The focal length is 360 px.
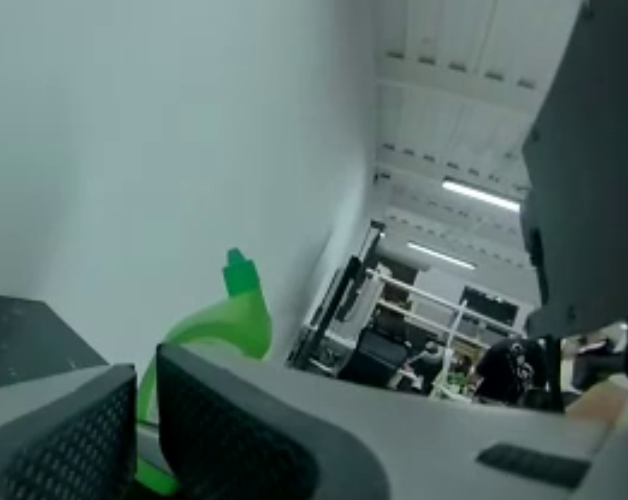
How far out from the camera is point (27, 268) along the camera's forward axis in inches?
17.74

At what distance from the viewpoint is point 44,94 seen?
1.179 feet

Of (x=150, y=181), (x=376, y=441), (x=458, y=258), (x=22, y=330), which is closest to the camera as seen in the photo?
(x=376, y=441)

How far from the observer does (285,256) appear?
1.92 m

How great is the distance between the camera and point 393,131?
3.70 metres

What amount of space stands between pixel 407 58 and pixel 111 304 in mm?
2670

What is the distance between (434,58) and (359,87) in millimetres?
716

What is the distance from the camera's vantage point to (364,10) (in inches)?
70.85

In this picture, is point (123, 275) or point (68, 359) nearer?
point (68, 359)

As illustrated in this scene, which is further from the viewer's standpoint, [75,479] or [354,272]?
[354,272]

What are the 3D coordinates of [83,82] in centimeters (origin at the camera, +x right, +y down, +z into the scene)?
(-31.9, -24.3, 41.3)

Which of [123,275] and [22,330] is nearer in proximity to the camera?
[22,330]

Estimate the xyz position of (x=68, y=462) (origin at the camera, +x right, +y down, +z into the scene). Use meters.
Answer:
(-0.049, 0.052, 0.066)

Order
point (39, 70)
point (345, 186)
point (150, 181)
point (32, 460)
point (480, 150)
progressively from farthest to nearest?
point (480, 150)
point (345, 186)
point (150, 181)
point (39, 70)
point (32, 460)

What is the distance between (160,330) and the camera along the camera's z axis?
3.177ft

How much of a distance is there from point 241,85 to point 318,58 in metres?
0.61

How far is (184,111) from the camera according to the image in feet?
2.22

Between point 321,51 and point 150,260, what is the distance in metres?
1.06

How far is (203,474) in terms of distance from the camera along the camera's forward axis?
0.09m

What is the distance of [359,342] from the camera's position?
361.7 centimetres

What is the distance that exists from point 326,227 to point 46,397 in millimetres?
2608

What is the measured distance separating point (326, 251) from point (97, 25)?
2.73m

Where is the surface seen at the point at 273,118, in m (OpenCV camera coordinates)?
(-0.111, -0.413, 1.130)
